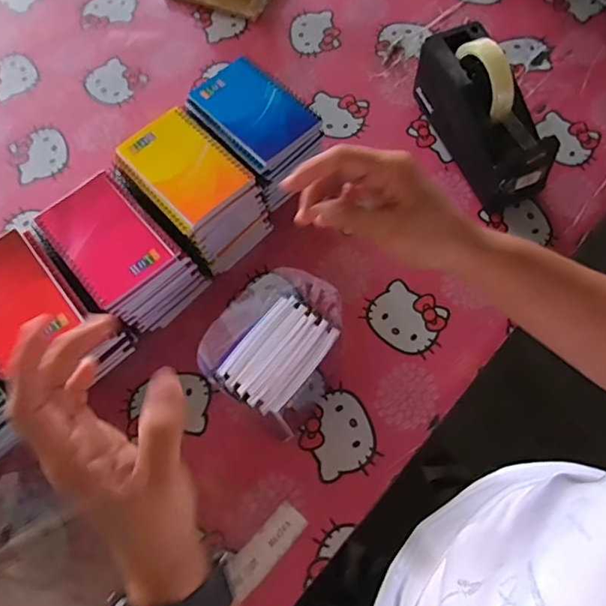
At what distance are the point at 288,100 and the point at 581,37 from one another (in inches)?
17.80

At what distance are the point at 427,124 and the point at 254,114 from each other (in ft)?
0.76

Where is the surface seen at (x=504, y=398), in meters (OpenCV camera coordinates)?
(0.407, 0.191, 0.966)

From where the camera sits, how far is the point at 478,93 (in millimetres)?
525

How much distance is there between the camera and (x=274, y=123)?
1.728 feet

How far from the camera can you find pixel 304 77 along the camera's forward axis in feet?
2.19

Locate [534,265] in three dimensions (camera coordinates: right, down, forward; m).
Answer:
(0.152, -0.024, 0.311)

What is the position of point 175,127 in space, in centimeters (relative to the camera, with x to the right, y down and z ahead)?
(-13.3, -18.6, 52.3)

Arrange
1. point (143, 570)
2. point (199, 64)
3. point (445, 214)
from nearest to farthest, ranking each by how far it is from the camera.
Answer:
1. point (143, 570)
2. point (445, 214)
3. point (199, 64)

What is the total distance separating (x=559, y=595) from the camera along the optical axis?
217mm

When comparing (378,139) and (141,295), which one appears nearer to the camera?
(141,295)

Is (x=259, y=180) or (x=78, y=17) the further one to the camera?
(x=78, y=17)

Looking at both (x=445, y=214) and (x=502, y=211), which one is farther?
(x=502, y=211)

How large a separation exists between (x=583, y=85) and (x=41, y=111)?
72.1 cm

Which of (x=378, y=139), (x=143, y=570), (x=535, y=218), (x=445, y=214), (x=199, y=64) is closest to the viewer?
(x=143, y=570)

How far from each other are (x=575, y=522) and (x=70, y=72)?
0.78 meters

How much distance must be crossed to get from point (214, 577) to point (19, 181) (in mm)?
558

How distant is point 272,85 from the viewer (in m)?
0.54

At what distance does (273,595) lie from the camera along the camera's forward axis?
44.9 centimetres

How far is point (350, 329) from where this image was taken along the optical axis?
20.89 inches

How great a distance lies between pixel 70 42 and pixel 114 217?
0.39m

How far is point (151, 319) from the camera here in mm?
537

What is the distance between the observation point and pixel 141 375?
1.780 feet
